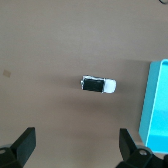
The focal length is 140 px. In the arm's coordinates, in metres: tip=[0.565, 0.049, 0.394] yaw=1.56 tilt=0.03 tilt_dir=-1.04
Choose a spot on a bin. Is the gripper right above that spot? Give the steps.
Bin: at (150, 101)
Where the gripper would land: (86, 83)
Error right in the image: about 0.223 m
Error up in the image: about -0.063 m
Image right, in the arm's axes = (cos(yaw), sin(yaw)) = (cos(1.56), sin(1.56)) = (0.011, 1.000)
Image up, in the arm's axes = (-sin(yaw), cos(yaw)) = (-1.000, 0.011)
Move = error right * image right + error up * image up = 0.223 * (0.011, 1.000) + (-0.063) * (-1.000, 0.011) = (0.065, 0.222) m
Target = tip + move = (0.565, 0.049) + (0.065, 0.222) = (0.630, 0.271) m
Distance to move = sqrt(0.065^2 + 0.222^2) = 0.231 m
Lined up (within 0.02 m)? 0.231 >= 0.02, so no
